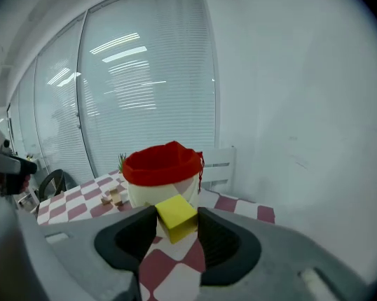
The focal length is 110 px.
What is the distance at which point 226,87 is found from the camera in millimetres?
606

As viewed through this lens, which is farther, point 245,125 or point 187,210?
point 245,125

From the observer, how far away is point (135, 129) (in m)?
0.71

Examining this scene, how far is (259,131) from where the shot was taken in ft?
2.17

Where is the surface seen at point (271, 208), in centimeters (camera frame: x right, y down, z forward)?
(29.1, 19.3, 28.8)

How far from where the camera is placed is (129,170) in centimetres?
18.1

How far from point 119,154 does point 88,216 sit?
60.2 cm

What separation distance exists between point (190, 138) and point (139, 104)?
42.7cm

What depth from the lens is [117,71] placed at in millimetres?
576

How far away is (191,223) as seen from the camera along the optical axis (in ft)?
0.31

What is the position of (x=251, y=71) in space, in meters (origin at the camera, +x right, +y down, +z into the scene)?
(0.431, -0.532, 0.571)

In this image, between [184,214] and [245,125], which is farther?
[245,125]

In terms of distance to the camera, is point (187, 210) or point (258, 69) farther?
point (258, 69)

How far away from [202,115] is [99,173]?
1.05 meters

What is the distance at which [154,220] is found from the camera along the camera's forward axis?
9.1 cm

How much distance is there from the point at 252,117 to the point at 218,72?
0.37 meters

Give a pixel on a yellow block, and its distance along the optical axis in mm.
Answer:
(177, 219), 91 mm

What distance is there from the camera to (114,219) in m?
0.06
